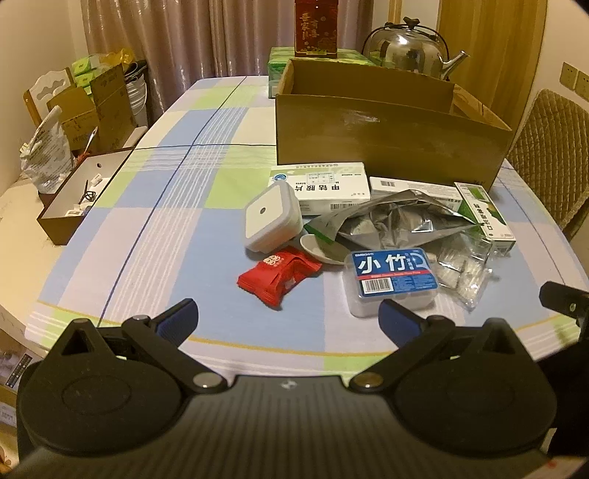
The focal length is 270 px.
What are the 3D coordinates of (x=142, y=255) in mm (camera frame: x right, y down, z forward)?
(-162, 24, 271)

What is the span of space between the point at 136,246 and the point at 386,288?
26.9 centimetres

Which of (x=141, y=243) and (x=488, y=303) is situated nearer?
(x=488, y=303)

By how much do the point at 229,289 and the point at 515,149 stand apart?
3.659 feet

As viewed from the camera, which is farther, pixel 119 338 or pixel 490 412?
pixel 119 338

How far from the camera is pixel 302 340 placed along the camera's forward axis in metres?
0.218

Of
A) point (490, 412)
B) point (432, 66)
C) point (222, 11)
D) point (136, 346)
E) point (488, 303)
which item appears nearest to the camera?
point (490, 412)

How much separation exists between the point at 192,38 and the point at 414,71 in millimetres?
1241

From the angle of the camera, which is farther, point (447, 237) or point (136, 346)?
point (447, 237)

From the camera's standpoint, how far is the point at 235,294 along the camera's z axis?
0.249 metres

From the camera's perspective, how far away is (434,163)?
32.4cm

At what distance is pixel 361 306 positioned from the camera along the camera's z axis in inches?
8.80

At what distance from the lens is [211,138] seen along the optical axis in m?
0.460

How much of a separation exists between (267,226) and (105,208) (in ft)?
0.825

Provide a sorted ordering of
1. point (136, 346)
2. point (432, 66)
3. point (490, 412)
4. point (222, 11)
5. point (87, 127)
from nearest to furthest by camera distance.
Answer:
point (490, 412), point (136, 346), point (432, 66), point (87, 127), point (222, 11)

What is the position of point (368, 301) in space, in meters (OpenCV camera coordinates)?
(0.067, 0.056, 0.219)

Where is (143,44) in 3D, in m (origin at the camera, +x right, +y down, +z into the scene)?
(-0.849, -1.111, 1.132)

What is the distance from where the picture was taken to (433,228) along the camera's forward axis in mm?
259

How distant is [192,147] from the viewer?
0.438m

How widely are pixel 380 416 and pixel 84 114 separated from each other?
4.250 feet

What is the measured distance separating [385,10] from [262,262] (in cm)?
131.2

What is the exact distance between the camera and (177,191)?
35.6cm

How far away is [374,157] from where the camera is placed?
33.2 cm
